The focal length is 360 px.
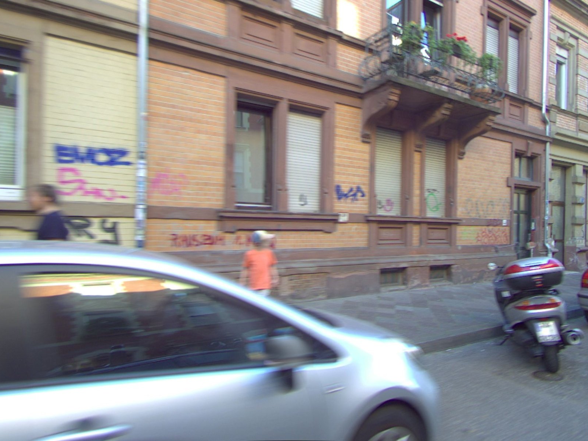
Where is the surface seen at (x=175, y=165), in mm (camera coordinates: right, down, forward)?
(-1793, -799, 5467)

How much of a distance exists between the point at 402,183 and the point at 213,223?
14.6ft

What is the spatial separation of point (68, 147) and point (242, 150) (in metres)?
2.90

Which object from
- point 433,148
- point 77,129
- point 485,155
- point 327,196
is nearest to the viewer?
point 77,129

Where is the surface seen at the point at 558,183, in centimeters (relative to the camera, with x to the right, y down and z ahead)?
(898, -121, 1229)

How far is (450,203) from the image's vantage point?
29.1 feet

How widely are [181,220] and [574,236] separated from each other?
13.0 m

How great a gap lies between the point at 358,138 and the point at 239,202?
2805 mm

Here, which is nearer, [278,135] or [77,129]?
[77,129]

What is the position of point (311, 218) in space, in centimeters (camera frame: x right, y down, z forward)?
(32, -3, 673)

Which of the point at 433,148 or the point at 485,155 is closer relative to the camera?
the point at 433,148

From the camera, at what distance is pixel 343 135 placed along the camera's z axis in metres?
7.10

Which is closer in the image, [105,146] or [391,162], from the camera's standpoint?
[105,146]

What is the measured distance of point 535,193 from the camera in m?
11.0

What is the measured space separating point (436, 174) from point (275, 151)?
4.50m

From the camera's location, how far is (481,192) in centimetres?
954

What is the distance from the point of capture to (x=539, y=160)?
11.0 meters

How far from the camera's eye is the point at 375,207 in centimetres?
783

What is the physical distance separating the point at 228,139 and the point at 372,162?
3082 mm

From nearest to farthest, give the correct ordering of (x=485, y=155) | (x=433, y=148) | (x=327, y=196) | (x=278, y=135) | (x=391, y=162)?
(x=278, y=135)
(x=327, y=196)
(x=391, y=162)
(x=433, y=148)
(x=485, y=155)

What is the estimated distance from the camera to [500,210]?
10.0 metres

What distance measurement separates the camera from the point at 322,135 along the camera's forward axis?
6.93 metres

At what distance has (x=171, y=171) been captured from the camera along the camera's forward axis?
17.9ft
